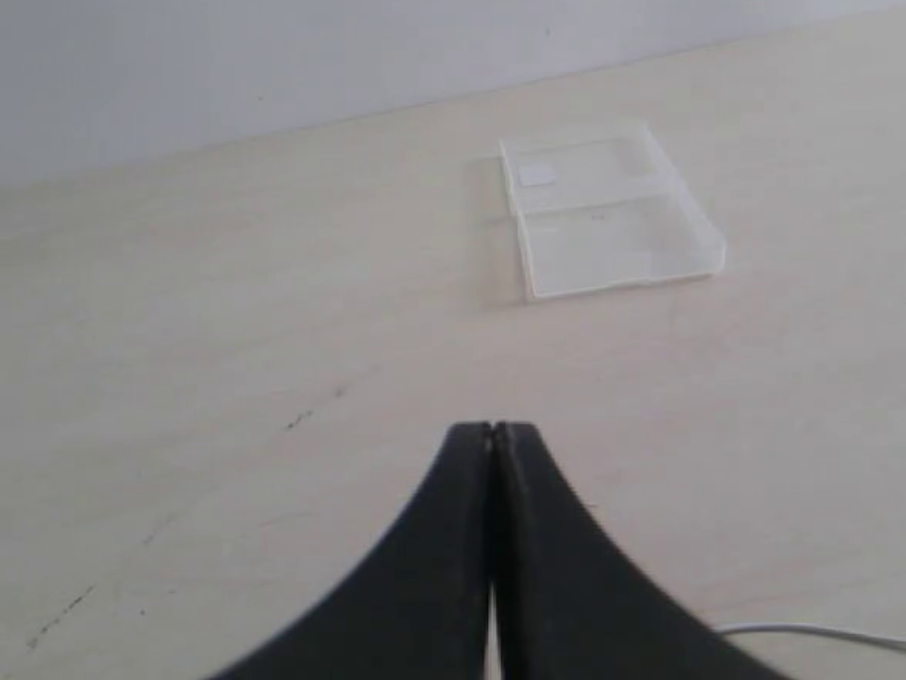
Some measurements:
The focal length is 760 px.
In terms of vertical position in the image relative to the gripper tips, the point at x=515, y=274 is further up.
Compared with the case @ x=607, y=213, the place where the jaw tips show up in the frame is lower.
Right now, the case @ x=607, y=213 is 15 inches from the gripper tips.
